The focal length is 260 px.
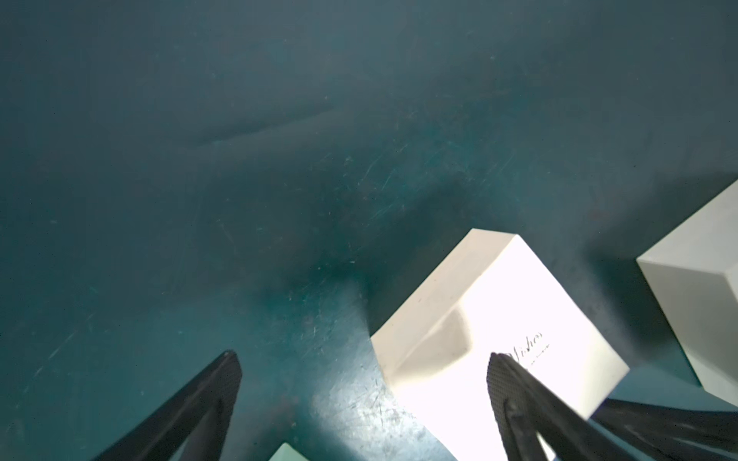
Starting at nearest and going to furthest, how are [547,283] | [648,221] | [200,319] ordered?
[547,283], [200,319], [648,221]

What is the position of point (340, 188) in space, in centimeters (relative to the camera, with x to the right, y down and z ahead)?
(-1.3, -1.7, 13.1)

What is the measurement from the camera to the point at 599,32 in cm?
14.2

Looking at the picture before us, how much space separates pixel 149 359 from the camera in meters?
0.124

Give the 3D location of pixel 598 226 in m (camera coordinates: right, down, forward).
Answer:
(0.132, 0.001, 0.146)

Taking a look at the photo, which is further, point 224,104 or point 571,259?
point 571,259

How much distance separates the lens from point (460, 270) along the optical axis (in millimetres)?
117

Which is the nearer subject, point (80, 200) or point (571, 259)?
point (80, 200)

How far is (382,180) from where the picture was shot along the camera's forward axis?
133 millimetres

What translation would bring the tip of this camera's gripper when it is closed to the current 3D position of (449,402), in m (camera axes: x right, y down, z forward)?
(0.033, 0.016, 0.008)

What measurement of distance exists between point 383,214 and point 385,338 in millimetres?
57

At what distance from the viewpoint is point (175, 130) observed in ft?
0.399

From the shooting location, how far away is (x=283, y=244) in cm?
12.9

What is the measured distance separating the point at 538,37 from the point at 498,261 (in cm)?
12.0

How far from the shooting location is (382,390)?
137mm

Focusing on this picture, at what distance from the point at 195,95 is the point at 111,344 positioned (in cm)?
11.8

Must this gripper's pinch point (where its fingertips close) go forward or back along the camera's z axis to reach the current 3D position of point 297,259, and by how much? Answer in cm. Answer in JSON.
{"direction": "forward", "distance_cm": 3.5}

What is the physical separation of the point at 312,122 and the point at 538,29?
0.426ft

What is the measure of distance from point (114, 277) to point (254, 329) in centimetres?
6.8

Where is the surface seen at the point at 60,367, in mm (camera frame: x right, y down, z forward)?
(-143, 63, 120)

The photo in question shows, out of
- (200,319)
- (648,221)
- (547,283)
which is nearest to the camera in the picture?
(547,283)

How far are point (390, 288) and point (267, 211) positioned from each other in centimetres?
7.2

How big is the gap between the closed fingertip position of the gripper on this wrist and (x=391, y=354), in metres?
0.018

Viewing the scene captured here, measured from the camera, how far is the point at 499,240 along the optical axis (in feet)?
0.363

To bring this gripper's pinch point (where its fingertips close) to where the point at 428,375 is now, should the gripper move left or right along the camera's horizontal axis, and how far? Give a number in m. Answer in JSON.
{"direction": "right", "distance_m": 0.025}

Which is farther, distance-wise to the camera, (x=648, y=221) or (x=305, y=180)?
(x=648, y=221)

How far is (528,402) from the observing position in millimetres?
74
